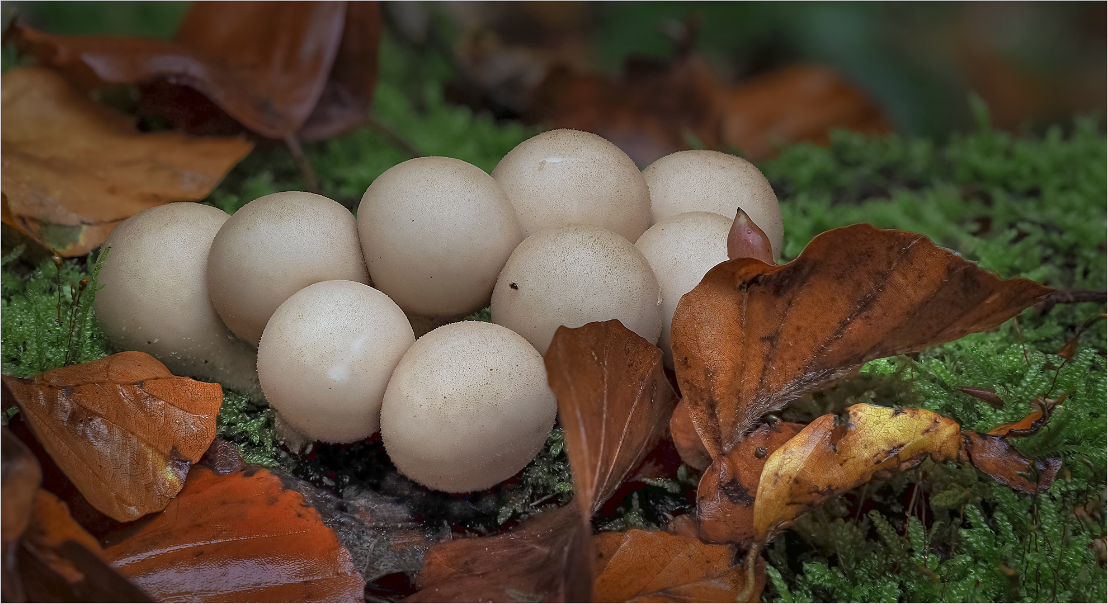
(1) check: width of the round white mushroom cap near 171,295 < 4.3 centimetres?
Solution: Yes.
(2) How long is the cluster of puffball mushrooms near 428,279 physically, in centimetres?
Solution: 10.4 centimetres.
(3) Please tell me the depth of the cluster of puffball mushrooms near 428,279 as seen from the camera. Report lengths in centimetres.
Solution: 17.2 centimetres.
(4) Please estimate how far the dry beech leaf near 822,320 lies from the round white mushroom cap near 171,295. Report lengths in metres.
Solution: 0.103 metres.
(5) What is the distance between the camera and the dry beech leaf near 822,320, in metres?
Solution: 0.166 metres.
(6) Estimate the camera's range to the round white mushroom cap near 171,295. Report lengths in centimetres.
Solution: 17.8 centimetres.
